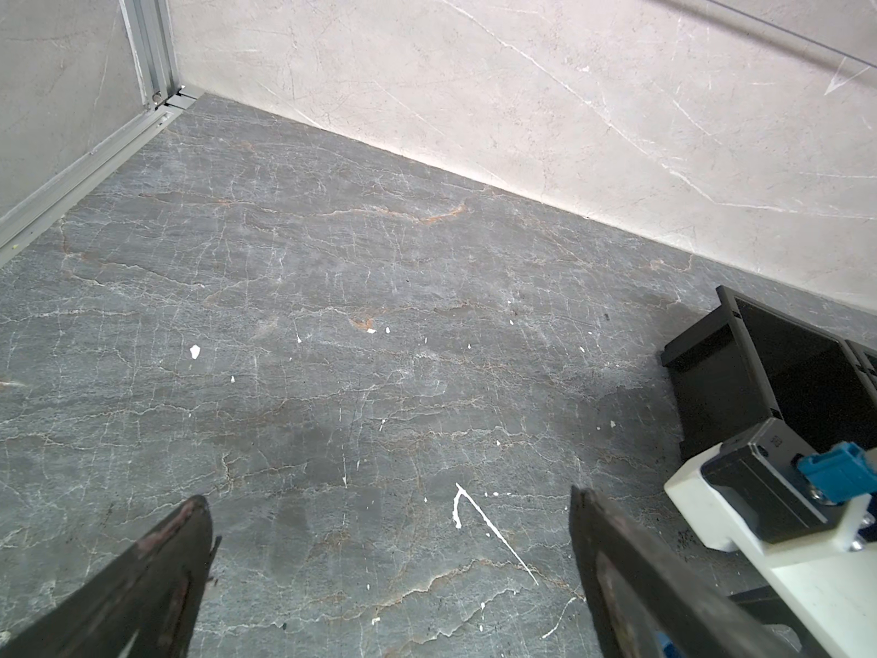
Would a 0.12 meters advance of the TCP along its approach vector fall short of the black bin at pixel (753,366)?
yes
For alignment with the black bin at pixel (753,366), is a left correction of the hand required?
no
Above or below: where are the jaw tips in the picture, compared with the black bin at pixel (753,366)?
below
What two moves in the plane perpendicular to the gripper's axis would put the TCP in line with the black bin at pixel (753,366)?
0.267 meters right, 0.068 meters down
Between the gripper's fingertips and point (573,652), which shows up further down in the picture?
point (573,652)
